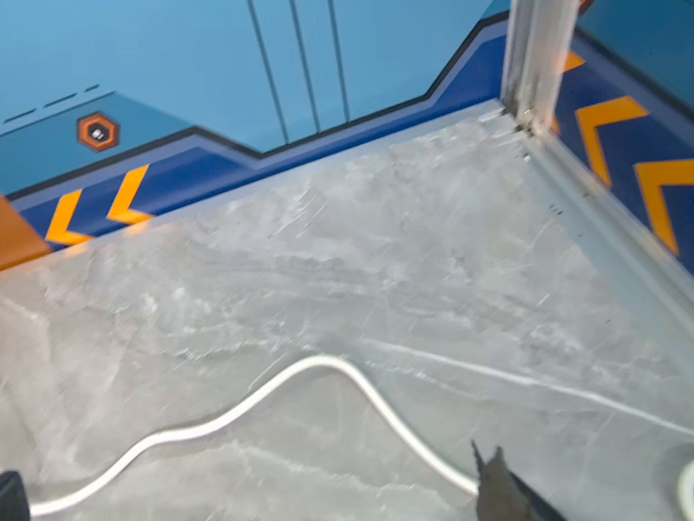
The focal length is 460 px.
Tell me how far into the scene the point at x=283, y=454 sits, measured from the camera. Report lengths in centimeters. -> 35.0 cm
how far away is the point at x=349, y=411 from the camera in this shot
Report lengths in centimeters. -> 36.5 cm
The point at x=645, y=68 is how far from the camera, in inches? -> 16.8 in
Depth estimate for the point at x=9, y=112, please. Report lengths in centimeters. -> 38.8 cm
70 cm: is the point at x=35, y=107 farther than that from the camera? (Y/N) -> N
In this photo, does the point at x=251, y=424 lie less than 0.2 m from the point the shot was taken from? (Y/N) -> N
